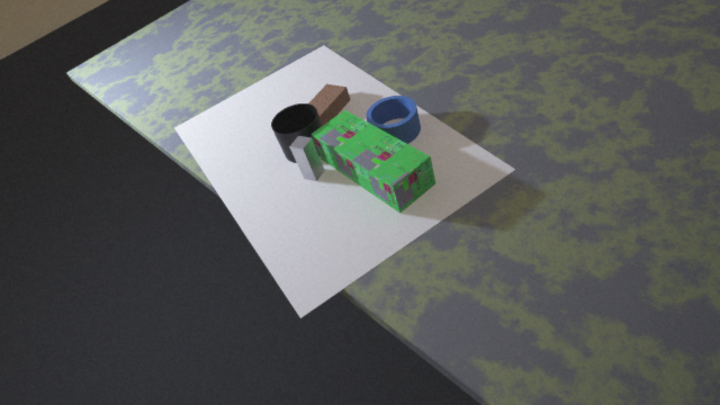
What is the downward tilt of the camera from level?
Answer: roughly 45 deg
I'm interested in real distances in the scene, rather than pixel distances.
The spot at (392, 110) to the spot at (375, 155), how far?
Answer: roughly 7.0 in
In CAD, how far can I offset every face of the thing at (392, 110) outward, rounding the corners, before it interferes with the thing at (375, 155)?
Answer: roughly 0.3 in
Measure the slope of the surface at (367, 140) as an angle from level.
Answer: roughly 0 deg
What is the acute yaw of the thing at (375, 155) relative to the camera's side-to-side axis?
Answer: roughly 50 deg
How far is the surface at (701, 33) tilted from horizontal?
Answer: roughly 0 deg
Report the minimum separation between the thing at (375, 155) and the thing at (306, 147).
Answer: roughly 0.6 in
